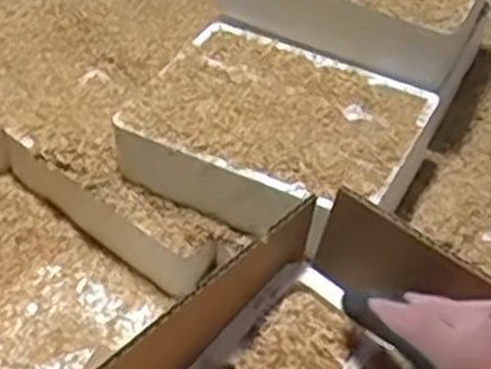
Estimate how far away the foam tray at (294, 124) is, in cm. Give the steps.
Opposite edges: (139, 91), (416, 142)
Real size ≈ 25.8 cm
Size in pixels = sqrt((416 - 139)^2 + (142 - 91)^2) = 282 px
Focal length ≈ 840 px
Depth = focal length * real size / size in pixels = 840 * 25.8 / 282 = 76.9 cm
